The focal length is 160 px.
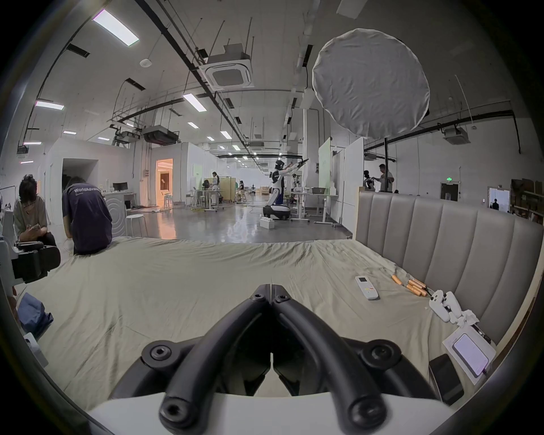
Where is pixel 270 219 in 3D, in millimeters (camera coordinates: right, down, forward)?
(-37, 34, 3367)

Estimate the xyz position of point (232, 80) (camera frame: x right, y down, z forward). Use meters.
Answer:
(-0.857, -2.988, 2.586)

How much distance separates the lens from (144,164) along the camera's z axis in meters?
5.627

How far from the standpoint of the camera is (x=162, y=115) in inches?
198.81

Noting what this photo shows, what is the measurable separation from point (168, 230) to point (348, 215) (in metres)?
3.881

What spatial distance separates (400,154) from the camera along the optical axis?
6.039m

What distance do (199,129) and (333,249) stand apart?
818.3cm

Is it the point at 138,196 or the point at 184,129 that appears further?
the point at 184,129

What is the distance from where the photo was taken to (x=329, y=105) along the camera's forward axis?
0.975 m

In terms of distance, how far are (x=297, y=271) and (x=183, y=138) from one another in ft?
26.881

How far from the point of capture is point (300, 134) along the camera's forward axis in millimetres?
6584

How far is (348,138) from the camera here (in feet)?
19.400

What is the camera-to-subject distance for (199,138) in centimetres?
671.3

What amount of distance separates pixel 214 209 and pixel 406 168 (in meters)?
8.798

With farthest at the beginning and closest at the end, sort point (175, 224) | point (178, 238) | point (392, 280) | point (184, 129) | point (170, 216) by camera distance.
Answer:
1. point (184, 129)
2. point (170, 216)
3. point (175, 224)
4. point (178, 238)
5. point (392, 280)

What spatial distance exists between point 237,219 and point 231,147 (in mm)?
4444

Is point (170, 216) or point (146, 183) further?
point (146, 183)

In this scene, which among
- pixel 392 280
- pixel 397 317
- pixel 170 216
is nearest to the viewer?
pixel 397 317

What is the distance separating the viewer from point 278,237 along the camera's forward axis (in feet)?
9.120

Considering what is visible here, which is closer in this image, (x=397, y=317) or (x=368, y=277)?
(x=397, y=317)

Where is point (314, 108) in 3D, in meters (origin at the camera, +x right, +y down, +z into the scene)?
(1.674, -4.346, 5.299)

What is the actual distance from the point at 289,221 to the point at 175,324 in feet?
12.514

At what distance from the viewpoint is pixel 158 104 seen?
3538mm
